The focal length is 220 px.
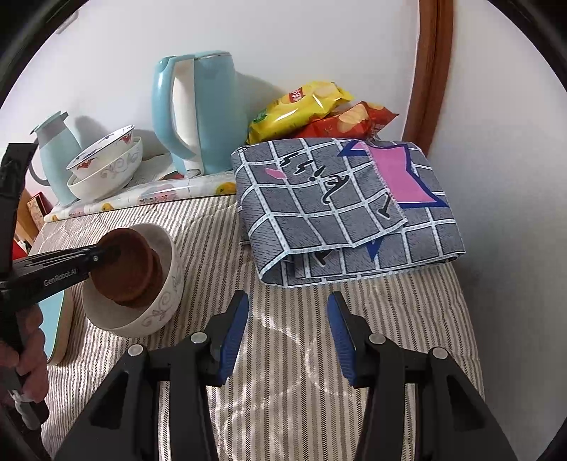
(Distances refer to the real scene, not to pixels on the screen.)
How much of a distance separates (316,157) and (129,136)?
1.202ft

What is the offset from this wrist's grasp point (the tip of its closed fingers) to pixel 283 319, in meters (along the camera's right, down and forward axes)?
(-0.006, 0.038, 0.069)

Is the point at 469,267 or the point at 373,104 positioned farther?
the point at 469,267

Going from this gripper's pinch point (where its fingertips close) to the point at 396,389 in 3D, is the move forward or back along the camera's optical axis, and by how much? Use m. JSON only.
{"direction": "back", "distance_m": 0.079}

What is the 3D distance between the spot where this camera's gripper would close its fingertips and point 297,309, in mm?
80

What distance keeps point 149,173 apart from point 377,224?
0.43m

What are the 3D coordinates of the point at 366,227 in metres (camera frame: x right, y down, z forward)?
(0.085, -0.015, 0.225)

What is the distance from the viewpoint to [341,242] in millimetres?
212

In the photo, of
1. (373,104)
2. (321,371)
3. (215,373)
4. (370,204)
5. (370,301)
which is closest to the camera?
(215,373)

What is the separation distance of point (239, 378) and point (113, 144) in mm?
418

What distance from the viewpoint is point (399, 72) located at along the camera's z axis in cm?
31.1

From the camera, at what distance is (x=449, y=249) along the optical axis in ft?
0.65

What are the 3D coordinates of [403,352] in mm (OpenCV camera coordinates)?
(46, 44, 70)

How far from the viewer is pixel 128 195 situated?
29.3 cm

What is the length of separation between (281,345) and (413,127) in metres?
0.50

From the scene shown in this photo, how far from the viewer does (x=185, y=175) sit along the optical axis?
0.968 feet

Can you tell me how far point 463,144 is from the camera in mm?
276

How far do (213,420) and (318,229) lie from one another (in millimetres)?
207

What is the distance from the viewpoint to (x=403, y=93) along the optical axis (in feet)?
1.15

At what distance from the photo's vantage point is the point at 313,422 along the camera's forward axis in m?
0.14

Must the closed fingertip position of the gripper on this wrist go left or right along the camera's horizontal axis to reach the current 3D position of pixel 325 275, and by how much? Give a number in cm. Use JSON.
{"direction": "right", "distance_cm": 3.7}

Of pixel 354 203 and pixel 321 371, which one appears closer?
pixel 321 371

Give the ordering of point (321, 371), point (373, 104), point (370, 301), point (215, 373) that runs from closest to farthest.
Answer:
point (215, 373), point (321, 371), point (370, 301), point (373, 104)

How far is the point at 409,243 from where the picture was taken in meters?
0.22

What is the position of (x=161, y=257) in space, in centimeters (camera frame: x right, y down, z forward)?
(-13.0, 1.7, 19.8)

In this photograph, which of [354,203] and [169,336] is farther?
[354,203]

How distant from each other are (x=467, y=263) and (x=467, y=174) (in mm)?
164
